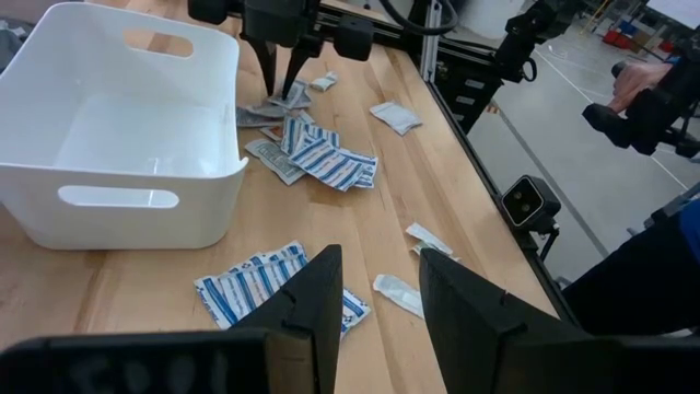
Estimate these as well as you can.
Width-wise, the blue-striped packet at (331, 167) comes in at 6.1 centimetres.
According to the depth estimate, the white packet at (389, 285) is 29.0 centimetres from the camera.
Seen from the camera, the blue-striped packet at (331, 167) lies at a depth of 35.4 centimetres.
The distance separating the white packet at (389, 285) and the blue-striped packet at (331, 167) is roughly 13.0 centimetres.
